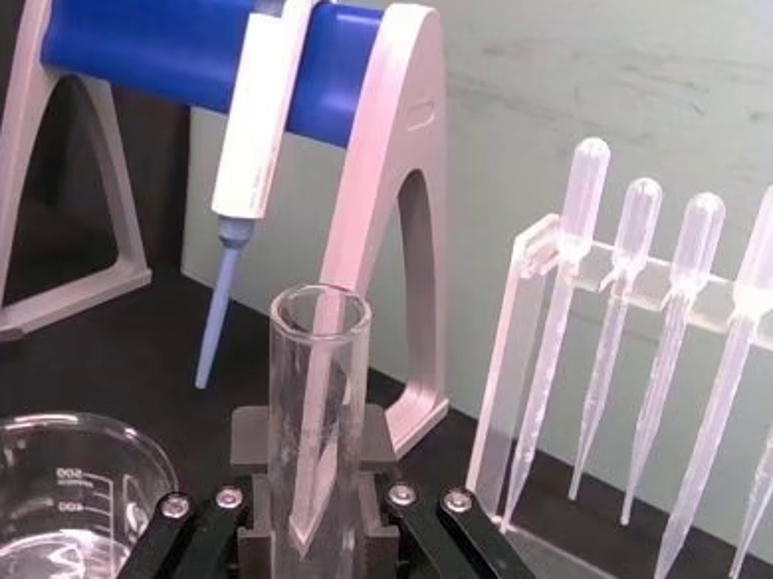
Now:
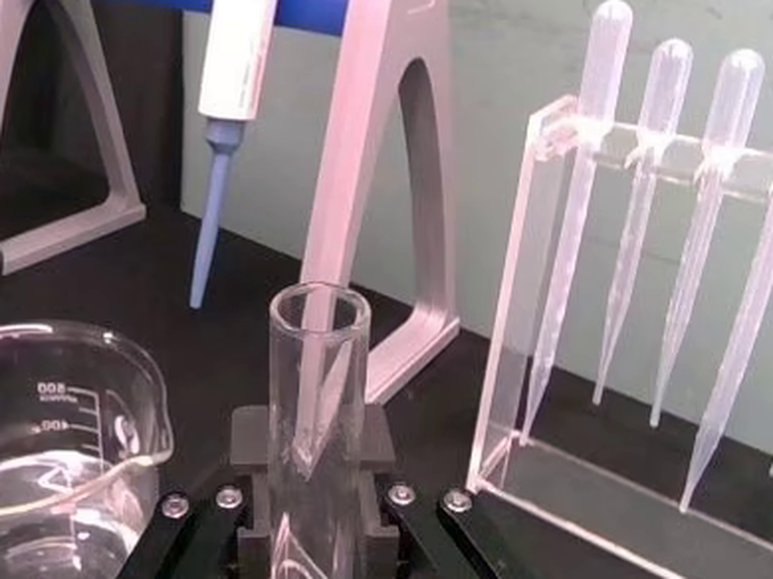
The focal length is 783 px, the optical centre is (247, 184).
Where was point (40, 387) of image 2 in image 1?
[59, 472]
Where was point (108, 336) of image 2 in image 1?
[128, 431]
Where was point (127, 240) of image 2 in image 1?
[134, 306]
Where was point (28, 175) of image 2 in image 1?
[36, 231]
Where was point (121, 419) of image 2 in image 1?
[133, 505]
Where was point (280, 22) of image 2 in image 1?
[290, 129]
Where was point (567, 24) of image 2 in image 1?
[560, 111]
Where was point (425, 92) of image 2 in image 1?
[422, 197]
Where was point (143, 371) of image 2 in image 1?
[155, 462]
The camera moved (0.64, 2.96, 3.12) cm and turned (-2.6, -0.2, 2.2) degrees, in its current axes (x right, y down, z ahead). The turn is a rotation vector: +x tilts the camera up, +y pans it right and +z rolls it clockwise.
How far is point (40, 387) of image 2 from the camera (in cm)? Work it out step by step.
Match in image 1: (59, 472)
Lens distortion: small
Without the rotation = (59, 472) rotated by (2.6, 0.2, -2.2) degrees = (75, 439)
Shift in y = 439 − 387 = 52 px
Pixels from centre = 439 − 184 = 255 px
Depth = (focal length × move down − pixels from centre × move ahead) ÷ shift = (783 × 2.96 − 255 × 3.12) ÷ 52 = (2317.68 − 795.6) ÷ 52 = 1522.08 ÷ 52 = 29.3 cm
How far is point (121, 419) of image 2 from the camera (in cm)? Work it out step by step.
Match in image 1: (133, 505)
Lens distortion: small
Without the rotation = (133, 505) rotated by (2.6, 0.2, -2.2) degrees = (149, 468)
Shift in y = 468 − 419 = 49 px
Pixels from centre = 468 − 184 = 284 px
Depth = (focal length × move down − pixels from centre × move ahead) ÷ shift = (783 × 2.96 − 284 × 3.12) ÷ 49 = (2317.68 − 886.08) ÷ 49 = 1431.6 ÷ 49 = 29.2 cm
